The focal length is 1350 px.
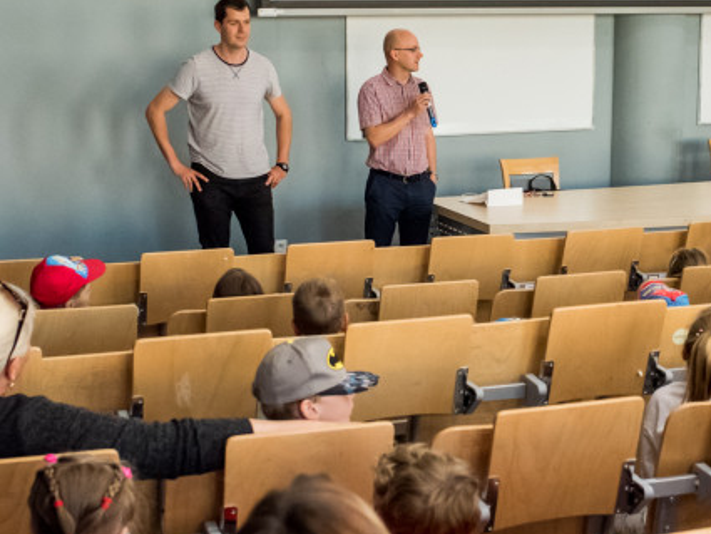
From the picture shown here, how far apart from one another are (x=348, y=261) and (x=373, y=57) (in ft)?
9.93

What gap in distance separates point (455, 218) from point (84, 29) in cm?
242

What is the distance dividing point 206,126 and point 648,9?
336 centimetres

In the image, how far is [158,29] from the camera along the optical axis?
8.21m

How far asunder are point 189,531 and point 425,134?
4389mm

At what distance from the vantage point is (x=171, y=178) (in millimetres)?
8427

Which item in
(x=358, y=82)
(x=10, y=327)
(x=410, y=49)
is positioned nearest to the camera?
(x=10, y=327)

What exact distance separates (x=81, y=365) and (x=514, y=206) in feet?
13.8

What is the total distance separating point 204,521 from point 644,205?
17.1 ft

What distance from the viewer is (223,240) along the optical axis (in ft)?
24.6

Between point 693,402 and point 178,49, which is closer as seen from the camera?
point 693,402

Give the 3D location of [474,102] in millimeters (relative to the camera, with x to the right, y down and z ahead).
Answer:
(787, -1090, 8939)

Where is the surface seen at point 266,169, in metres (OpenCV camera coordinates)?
(-0.47, -0.53, 7.49)

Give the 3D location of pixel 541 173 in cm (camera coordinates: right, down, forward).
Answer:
(120, -61, 871)

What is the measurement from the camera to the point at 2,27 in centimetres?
796

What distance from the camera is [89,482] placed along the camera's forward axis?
244 centimetres

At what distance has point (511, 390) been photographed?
167 inches

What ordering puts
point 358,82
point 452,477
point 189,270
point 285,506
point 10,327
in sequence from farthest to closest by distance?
point 358,82 > point 189,270 > point 10,327 > point 452,477 > point 285,506

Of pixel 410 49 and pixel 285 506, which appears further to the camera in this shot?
pixel 410 49

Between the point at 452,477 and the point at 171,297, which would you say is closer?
the point at 452,477

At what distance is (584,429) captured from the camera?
3.30 meters

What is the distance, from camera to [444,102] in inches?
348

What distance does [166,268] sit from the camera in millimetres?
5792
